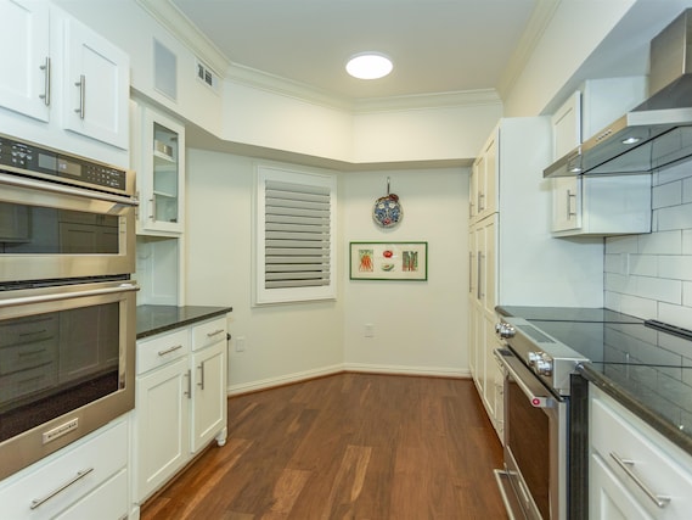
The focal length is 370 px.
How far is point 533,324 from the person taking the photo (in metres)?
1.79

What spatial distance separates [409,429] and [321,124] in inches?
105

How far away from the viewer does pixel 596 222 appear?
6.19ft

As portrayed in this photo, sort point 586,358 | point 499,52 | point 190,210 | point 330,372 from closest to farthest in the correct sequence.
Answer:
point 586,358
point 499,52
point 190,210
point 330,372

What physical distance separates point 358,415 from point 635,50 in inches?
108

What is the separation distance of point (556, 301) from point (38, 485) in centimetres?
259

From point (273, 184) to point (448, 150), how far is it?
65.9 inches

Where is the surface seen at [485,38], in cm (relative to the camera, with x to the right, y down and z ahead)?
(95, -150, 250)

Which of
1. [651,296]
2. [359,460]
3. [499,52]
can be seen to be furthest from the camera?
[499,52]

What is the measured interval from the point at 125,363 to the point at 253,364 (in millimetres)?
1938

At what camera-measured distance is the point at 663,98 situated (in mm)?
1368

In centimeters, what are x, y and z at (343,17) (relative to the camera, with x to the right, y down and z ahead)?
(-1, -151, 231)

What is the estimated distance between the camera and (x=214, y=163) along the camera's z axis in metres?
3.27

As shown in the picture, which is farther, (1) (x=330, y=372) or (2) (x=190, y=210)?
(1) (x=330, y=372)

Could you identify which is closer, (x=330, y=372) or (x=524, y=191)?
(x=524, y=191)

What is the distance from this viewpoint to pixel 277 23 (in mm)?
2392

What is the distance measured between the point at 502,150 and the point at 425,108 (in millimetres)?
1388

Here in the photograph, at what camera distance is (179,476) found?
6.89 feet

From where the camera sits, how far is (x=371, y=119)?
3617 millimetres

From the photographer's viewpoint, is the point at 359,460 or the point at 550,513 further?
the point at 359,460

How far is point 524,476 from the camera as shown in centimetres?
160

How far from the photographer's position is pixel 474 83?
317cm

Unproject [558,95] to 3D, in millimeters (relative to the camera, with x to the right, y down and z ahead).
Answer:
(1165, -898, 2020)
